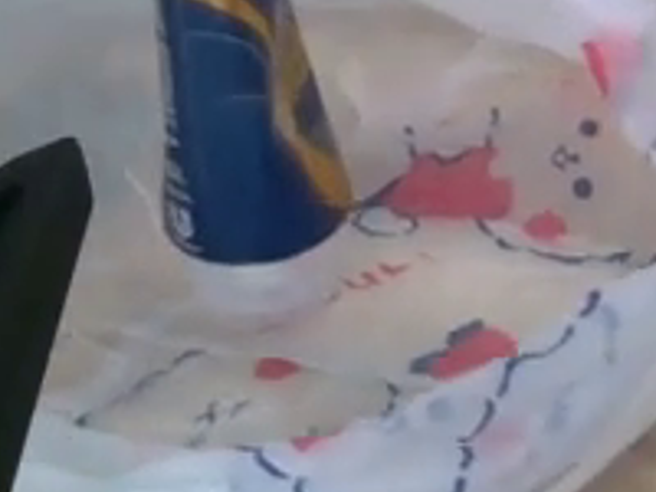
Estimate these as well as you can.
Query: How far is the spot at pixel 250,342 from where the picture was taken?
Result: 12.9 in, roughly.
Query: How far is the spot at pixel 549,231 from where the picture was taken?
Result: 14.2 in, roughly.
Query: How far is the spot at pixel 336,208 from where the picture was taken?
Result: 12.7 in, roughly.
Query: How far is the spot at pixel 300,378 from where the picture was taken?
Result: 12.3 in, roughly.
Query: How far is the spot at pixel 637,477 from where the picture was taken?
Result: 10.6 in, roughly.
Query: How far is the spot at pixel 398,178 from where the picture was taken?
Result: 15.5 in, roughly.
